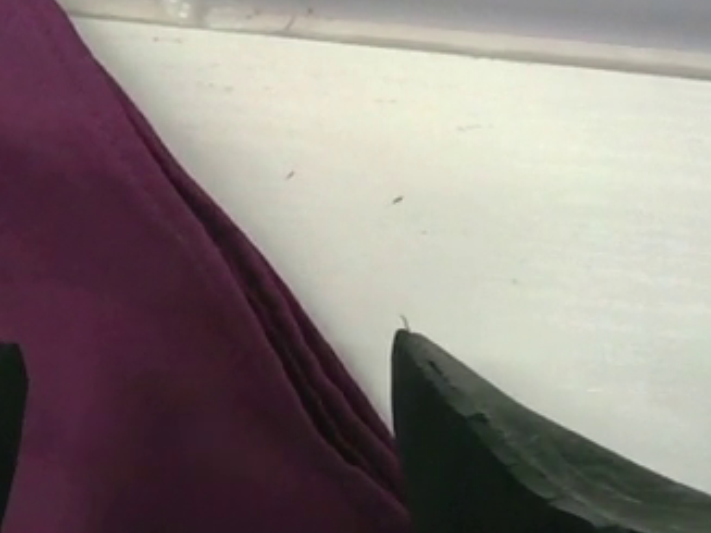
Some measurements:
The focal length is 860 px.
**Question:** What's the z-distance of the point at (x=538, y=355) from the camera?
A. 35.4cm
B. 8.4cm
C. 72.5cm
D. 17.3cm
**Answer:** D

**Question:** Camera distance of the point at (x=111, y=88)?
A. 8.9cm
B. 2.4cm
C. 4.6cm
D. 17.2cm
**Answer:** D

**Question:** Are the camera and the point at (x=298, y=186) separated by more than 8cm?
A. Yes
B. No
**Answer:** A

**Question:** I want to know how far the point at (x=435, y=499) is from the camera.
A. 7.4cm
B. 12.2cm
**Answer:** B

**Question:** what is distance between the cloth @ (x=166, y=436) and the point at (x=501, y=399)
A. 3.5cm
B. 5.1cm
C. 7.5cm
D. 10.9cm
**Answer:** C

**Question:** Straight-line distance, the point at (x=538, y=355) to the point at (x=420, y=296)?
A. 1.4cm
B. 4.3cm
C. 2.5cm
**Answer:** C

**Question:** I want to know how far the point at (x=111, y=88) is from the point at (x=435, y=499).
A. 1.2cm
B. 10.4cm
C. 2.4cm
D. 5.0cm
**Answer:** B

